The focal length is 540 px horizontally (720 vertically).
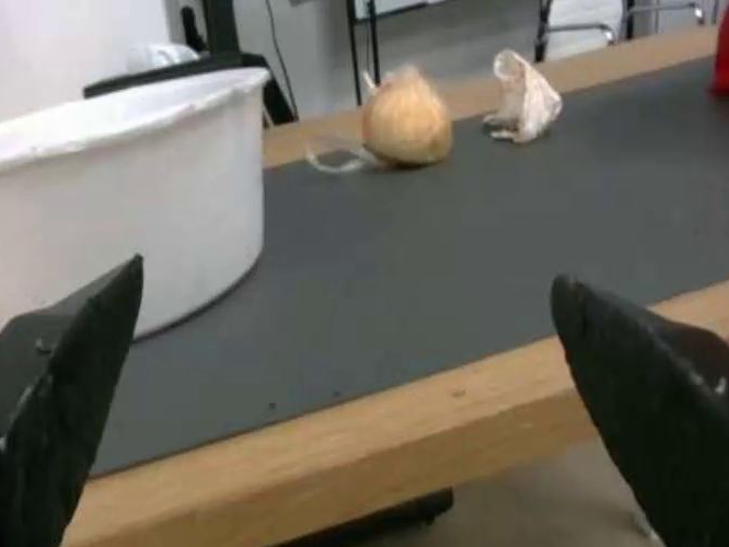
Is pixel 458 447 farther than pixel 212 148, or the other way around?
pixel 212 148

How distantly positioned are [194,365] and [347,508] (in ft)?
0.337

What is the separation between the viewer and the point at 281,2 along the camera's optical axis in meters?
2.869

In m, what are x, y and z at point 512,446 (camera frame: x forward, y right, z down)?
(0.220, 0.059, 0.052)

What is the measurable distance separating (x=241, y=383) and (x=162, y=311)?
0.072m

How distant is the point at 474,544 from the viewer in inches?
50.18

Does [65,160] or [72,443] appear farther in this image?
[65,160]

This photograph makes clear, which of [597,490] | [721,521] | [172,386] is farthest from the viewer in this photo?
[597,490]

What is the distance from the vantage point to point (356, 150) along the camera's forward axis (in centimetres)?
51.9

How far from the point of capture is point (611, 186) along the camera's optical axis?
1.277ft

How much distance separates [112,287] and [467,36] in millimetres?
3407

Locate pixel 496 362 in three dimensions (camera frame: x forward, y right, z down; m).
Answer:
(0.238, 0.056, 0.029)

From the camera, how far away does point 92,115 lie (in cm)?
42.1

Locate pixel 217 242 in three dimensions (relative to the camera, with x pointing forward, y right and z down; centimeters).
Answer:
(30.0, -8.5, -1.4)

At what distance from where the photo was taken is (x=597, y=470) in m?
1.430

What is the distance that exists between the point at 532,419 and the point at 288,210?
0.888 feet

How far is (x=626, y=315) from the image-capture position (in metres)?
0.103

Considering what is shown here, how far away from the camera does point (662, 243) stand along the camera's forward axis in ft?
1.014

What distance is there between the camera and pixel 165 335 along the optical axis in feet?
0.949

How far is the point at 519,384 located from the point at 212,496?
0.416 feet

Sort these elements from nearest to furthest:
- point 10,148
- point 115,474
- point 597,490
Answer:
1. point 115,474
2. point 10,148
3. point 597,490

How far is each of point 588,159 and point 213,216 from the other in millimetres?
305

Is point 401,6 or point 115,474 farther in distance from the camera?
point 401,6
